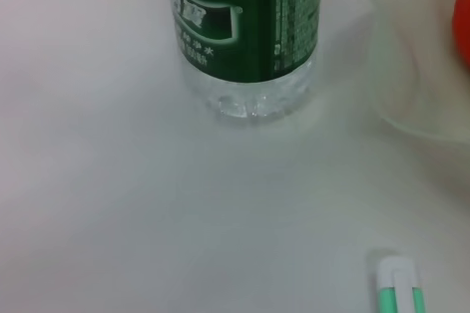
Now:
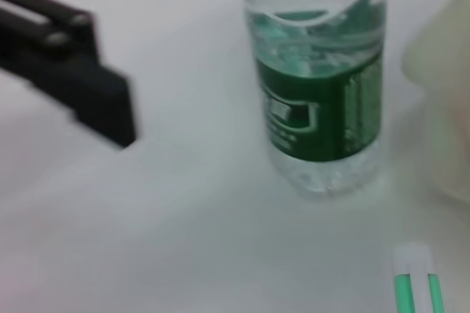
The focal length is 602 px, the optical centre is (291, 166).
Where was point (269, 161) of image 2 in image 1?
[184, 79]
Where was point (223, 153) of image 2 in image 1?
[127, 65]
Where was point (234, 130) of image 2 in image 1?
[142, 38]
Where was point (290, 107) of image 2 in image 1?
[207, 11]
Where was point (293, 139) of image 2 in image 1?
[210, 52]
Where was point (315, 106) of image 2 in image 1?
[239, 11]
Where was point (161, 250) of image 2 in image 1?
[46, 182]
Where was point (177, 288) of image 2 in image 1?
[65, 228]
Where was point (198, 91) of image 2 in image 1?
out of view
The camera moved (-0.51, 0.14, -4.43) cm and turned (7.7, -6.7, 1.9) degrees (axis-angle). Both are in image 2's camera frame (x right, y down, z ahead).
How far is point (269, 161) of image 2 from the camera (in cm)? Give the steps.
Same point in image 1: (184, 79)
Lens distortion: small
With the camera's turn undone = (184, 79) rotated by (-7.7, 6.7, -1.9) degrees = (255, 164)
Parallax in x = 255 − 269 = -14 px
Pixels from centre = 255 − 291 = -36 px
Depth = (focal length × move right − pixels from centre × move ahead) / parallax = (602 × (-0.51) − (-36) × (-4.43)) / (-14) = (-307.02 − 159.48) / (-14) = -466.5 / (-14) = 33.3 cm
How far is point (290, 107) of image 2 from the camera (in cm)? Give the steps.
Same point in image 1: (207, 11)
Lens distortion: small
With the camera's turn undone = (207, 11) rotated by (-7.7, 6.7, -1.9) degrees = (276, 98)
Parallax in x = 276 − 290 = -14 px
Pixels from centre = 276 − 291 = -15 px
Depth = (focal length × move right − pixels from centre × move ahead) / parallax = (602 × (-0.51) − (-15) × (-4.43)) / (-14) = (-307.02 − 66.45) / (-14) = -373.47 / (-14) = 26.7 cm
